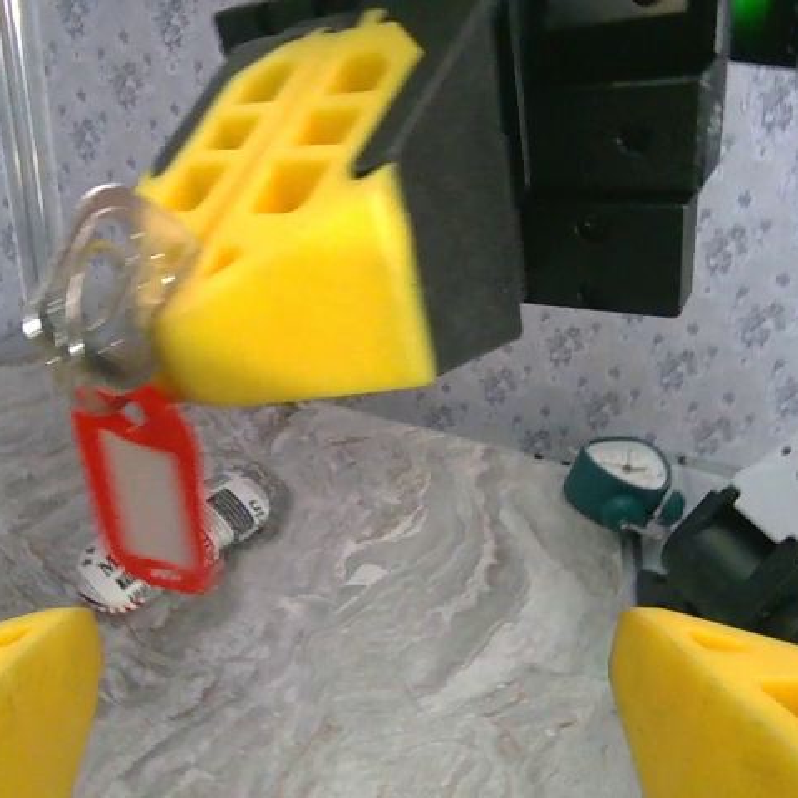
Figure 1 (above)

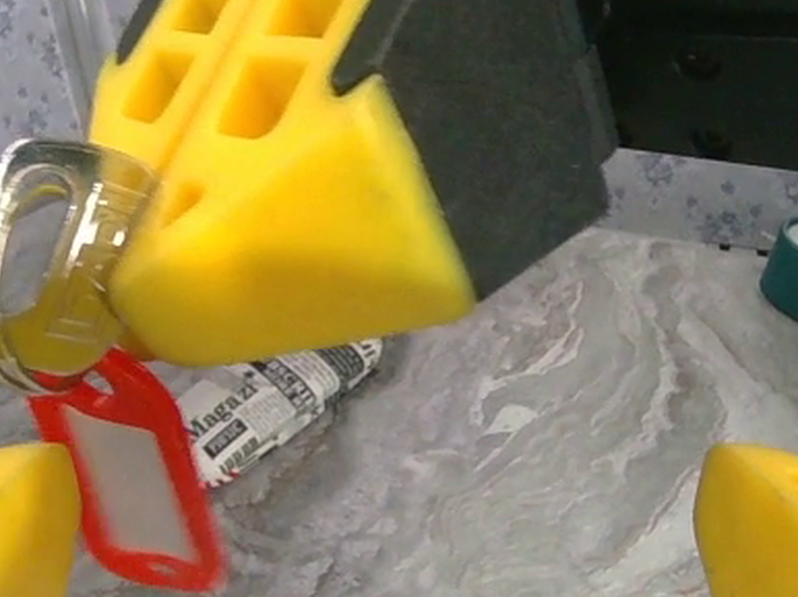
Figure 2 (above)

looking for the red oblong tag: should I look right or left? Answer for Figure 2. Left
